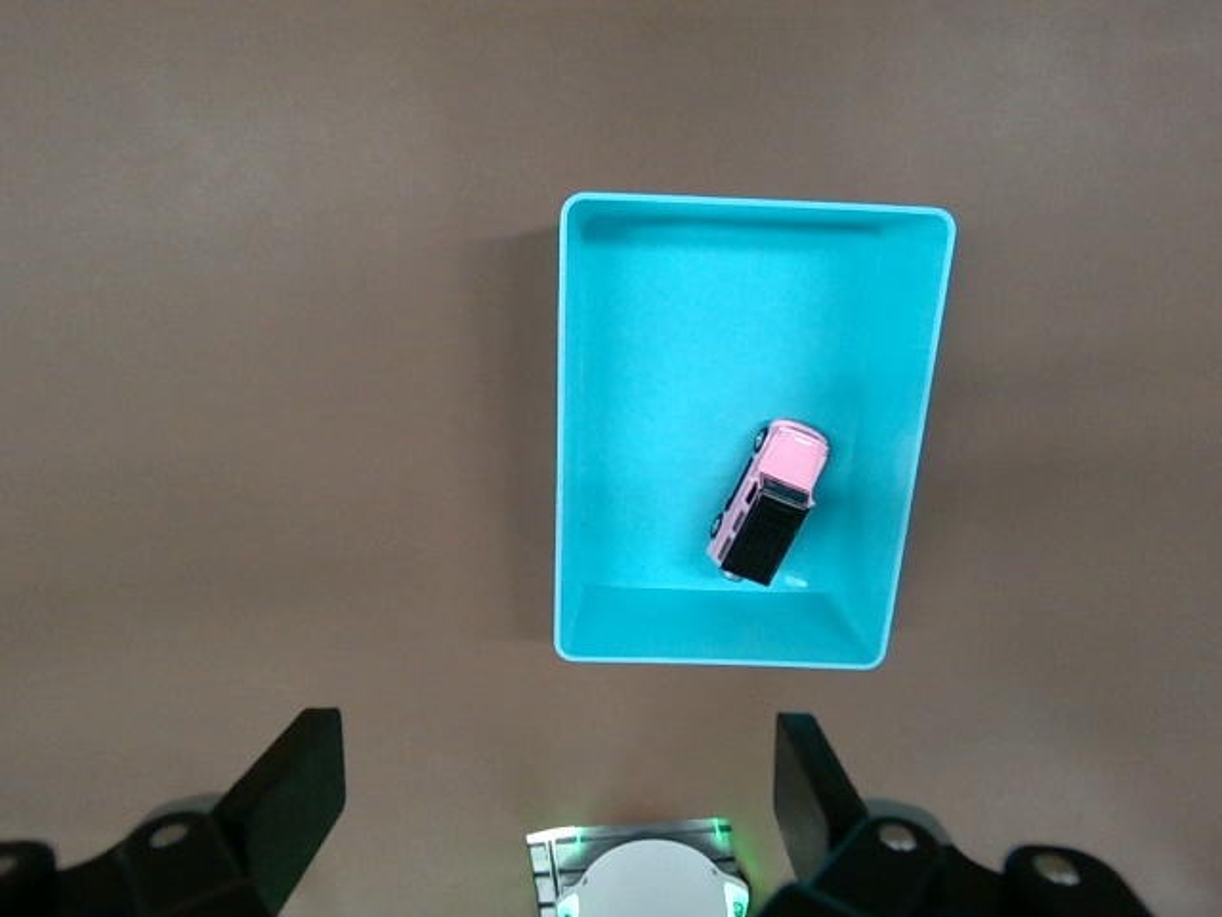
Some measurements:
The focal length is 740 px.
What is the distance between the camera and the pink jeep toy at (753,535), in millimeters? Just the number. 556
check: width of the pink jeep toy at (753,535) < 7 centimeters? Yes
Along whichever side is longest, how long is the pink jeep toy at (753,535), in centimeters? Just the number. 12.9
